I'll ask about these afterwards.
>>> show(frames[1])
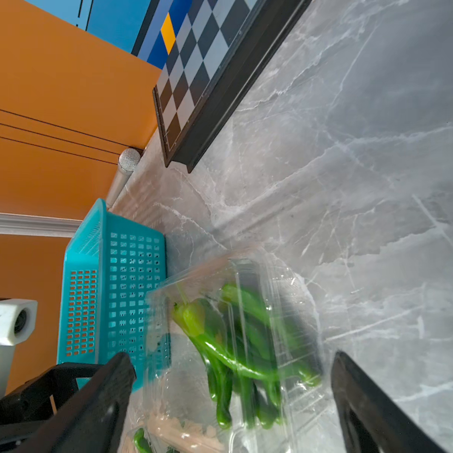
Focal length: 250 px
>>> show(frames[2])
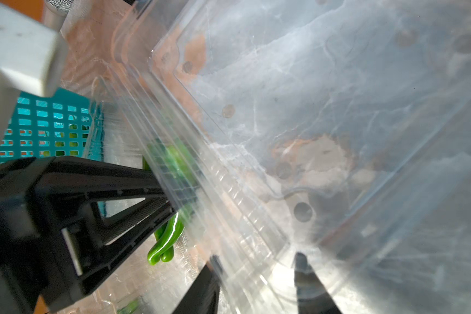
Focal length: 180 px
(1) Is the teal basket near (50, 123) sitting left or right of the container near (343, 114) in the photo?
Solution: left
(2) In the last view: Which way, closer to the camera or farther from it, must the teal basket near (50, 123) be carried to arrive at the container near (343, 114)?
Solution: closer
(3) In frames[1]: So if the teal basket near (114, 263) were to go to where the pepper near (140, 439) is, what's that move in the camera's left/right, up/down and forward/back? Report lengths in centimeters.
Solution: 5.6 cm to the right / 16.9 cm down / 6.3 cm back
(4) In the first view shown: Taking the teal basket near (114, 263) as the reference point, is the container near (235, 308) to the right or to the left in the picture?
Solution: right
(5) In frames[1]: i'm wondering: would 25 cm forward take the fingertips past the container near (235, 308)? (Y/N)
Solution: Y
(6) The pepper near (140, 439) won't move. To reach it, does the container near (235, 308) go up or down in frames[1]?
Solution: down
